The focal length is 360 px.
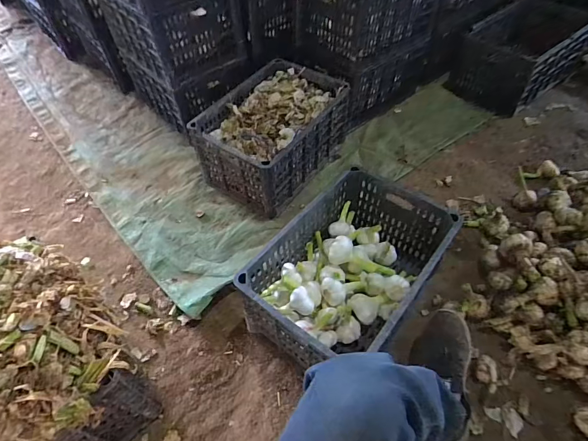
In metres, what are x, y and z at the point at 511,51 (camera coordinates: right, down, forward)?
(0.888, -0.689, 1.482)

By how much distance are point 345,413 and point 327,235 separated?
662mm

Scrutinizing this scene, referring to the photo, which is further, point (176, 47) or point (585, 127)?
point (585, 127)

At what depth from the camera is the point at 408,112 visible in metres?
1.51

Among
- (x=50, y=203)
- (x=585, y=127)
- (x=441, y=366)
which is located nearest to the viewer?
(x=441, y=366)

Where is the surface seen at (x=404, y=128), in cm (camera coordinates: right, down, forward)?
(44.4, -36.8, 145.6)

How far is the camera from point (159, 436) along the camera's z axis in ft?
2.52

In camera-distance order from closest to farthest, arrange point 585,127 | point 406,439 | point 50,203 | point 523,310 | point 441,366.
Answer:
point 406,439
point 441,366
point 523,310
point 50,203
point 585,127

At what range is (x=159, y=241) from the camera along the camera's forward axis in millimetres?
1084

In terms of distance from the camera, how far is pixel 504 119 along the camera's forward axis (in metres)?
1.49

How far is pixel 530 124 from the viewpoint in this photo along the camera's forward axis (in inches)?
57.84

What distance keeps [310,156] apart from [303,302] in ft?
1.84

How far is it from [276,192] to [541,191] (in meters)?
0.91

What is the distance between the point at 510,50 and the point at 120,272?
1.68 m

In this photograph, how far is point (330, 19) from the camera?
46.39 inches

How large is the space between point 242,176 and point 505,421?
876 mm

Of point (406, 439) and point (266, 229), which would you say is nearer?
point (406, 439)

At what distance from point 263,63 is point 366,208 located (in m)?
0.68

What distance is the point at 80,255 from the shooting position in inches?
42.67

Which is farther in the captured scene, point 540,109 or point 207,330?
point 540,109

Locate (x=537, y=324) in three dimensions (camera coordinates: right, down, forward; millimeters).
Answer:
(562, 242, 840)

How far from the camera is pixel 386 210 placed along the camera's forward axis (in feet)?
3.20

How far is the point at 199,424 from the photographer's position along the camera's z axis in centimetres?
78.6
